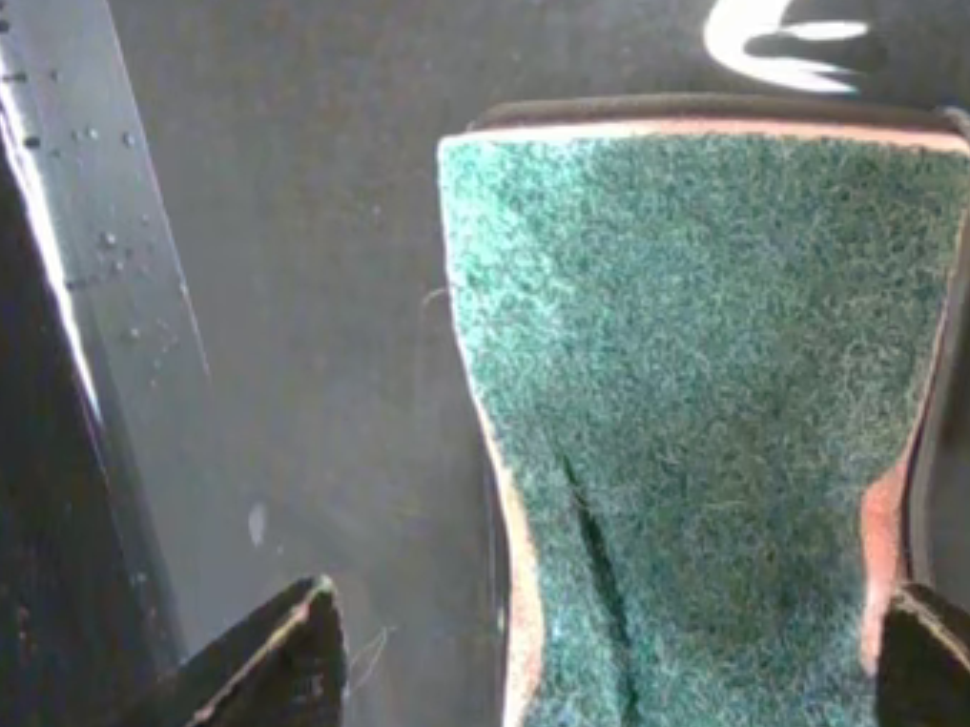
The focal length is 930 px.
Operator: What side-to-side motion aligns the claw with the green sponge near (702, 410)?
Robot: Right: 1.0 centimetres
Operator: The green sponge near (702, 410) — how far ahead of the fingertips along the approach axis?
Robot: 1.1 centimetres
